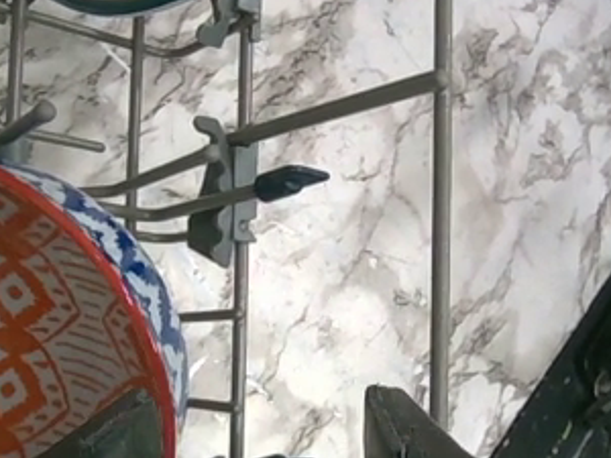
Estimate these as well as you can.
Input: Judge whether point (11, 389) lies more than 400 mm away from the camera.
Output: no
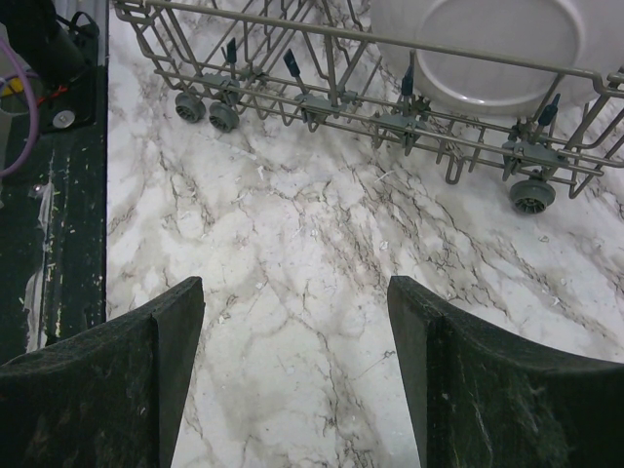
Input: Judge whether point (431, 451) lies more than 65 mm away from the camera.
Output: yes
